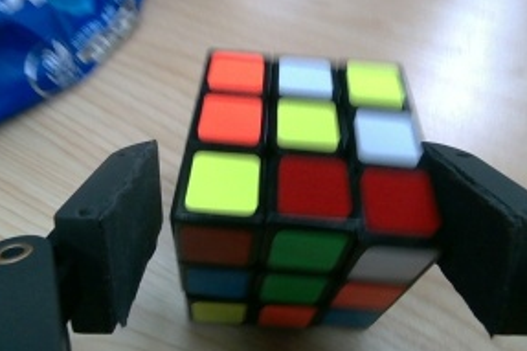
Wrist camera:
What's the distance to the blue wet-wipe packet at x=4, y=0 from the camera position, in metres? The z-distance from the camera to the blue wet-wipe packet at x=4, y=0 is 0.165 m.
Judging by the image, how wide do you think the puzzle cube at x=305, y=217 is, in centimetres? The span of the puzzle cube at x=305, y=217 from edge to edge is 4.9 cm.
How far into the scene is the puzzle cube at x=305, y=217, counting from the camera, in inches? The camera sees the puzzle cube at x=305, y=217 at a depth of 2.8 in.
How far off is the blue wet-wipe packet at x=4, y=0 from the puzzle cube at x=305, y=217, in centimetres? From the puzzle cube at x=305, y=217 to the blue wet-wipe packet at x=4, y=0 it is 16.4 cm.
